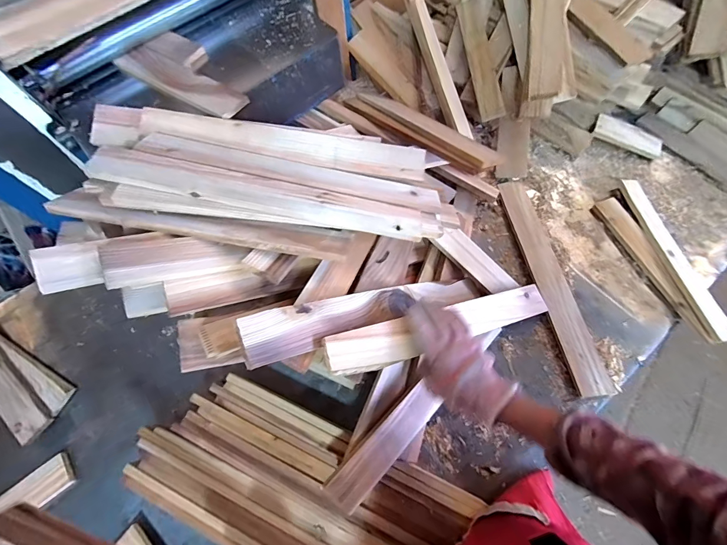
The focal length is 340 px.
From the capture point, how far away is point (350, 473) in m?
0.497

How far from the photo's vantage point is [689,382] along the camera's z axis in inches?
48.36

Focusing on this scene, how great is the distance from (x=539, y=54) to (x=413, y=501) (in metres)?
0.940

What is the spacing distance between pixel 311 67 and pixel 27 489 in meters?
0.944

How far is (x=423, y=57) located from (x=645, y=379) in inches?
53.14

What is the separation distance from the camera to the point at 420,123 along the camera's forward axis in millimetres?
796

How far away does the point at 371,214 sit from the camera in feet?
1.751

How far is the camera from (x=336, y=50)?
70.9 centimetres

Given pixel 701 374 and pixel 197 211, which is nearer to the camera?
pixel 197 211

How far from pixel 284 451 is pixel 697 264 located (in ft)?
3.042

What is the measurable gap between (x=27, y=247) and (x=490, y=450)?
53.77 inches

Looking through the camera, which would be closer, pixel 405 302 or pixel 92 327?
pixel 405 302

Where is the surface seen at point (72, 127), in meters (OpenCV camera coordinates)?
(-0.531, -0.265, 0.618)

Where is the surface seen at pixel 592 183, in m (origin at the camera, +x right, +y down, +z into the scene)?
(0.561, -0.219, 0.829)

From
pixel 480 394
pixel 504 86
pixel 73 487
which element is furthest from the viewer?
pixel 504 86

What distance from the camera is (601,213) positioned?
30.47 inches

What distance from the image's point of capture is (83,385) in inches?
27.25

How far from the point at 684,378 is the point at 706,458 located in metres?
0.258

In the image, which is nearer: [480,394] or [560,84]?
[480,394]

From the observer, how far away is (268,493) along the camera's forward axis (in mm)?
561

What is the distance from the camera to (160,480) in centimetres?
57.0

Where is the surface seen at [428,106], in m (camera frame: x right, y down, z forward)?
(0.164, -0.418, 0.853)

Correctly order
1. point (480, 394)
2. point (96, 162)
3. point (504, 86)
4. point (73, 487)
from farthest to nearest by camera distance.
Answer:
point (504, 86), point (73, 487), point (96, 162), point (480, 394)
